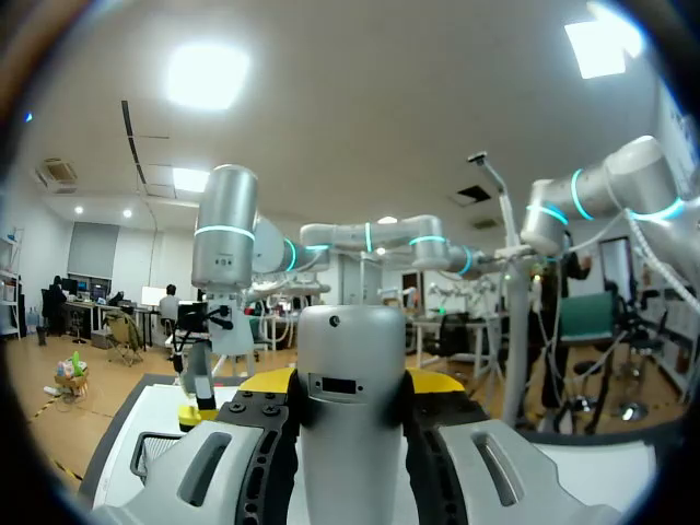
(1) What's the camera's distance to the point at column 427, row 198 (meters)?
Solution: ~3.338 meters
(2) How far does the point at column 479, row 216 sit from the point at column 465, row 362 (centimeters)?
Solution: ~259.3 centimeters
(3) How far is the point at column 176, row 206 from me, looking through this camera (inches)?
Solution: ~114.3 inches
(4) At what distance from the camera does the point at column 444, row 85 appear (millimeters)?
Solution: ~1295 millimeters
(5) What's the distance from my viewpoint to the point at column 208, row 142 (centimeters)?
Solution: ~183.6 centimeters
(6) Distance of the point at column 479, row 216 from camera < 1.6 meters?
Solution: no
